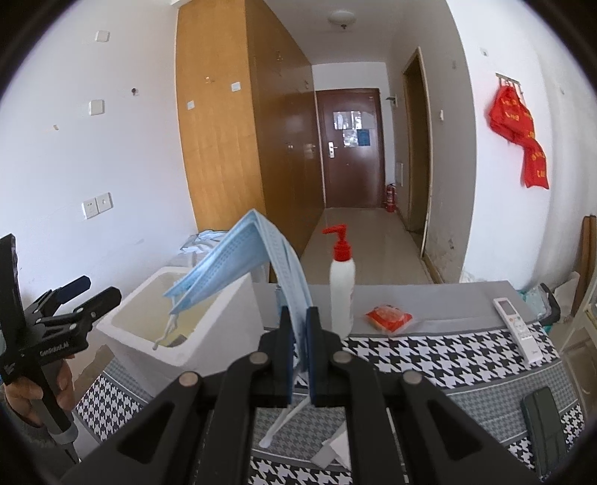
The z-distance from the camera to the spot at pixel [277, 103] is 1.5 metres.
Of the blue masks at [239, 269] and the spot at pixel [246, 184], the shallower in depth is the blue masks at [239, 269].
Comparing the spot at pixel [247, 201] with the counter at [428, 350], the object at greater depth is the spot at pixel [247, 201].
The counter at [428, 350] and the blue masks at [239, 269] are 0.4 metres apart.
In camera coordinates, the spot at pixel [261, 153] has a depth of 1.3 metres.
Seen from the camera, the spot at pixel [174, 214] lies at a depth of 1.4 metres.
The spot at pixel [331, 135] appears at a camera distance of 3.3 metres.
